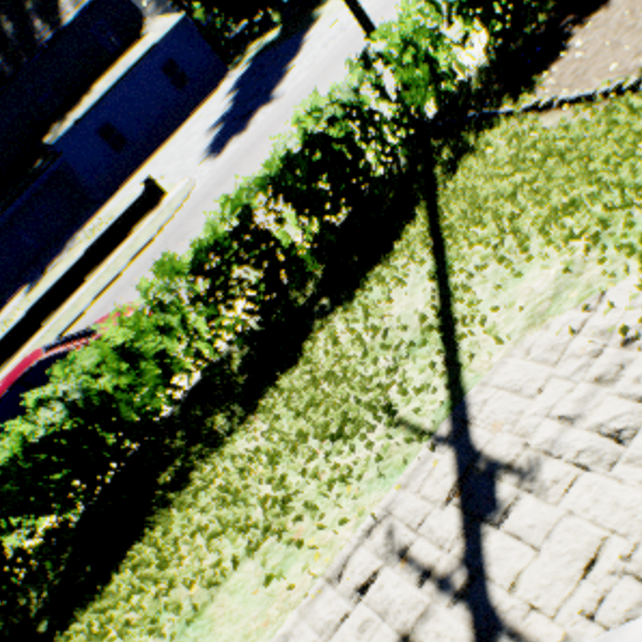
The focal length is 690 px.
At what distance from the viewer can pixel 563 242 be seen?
7442 millimetres

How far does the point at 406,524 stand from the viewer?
19.5 ft

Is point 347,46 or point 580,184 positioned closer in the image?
point 580,184

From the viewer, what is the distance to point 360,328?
929cm

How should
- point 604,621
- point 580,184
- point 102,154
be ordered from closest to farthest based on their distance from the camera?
point 604,621 → point 580,184 → point 102,154

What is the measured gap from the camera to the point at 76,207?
44.6m

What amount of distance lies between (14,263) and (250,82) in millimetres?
19292

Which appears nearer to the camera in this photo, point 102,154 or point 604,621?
point 604,621

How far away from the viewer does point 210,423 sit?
1026cm

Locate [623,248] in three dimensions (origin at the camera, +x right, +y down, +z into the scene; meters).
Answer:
(2.98, -0.68, 6.67)

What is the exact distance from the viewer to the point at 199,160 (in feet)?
91.9

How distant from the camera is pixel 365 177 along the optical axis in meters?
11.6

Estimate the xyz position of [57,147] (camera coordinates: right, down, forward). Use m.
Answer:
(-13.35, -8.50, 39.15)

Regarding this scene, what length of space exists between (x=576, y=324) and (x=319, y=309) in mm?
4808

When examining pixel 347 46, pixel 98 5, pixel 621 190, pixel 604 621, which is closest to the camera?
pixel 604 621

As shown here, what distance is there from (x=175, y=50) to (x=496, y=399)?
39.2 meters

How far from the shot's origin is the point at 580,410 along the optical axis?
553 centimetres

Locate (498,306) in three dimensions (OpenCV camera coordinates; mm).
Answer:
(1940, -116, 7392)

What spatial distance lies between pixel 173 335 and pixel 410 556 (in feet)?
19.6

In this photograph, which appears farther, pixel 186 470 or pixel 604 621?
pixel 186 470

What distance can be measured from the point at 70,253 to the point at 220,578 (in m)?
29.7

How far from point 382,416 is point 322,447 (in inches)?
34.1

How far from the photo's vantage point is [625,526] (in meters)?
4.45
